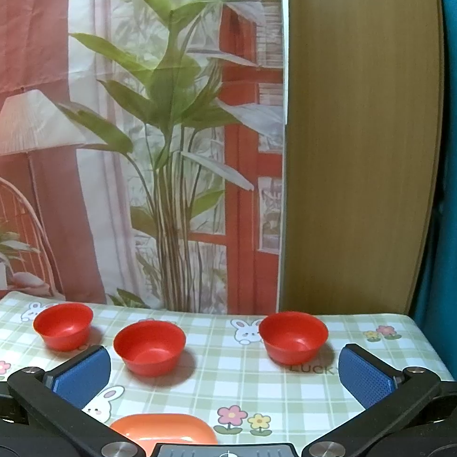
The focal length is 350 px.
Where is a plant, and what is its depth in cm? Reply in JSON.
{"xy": [173, 95], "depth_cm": 57.0}
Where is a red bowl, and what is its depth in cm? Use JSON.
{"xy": [294, 338], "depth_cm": 61.0}
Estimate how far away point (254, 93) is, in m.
0.567
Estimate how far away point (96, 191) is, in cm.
65.9
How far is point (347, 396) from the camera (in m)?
0.490
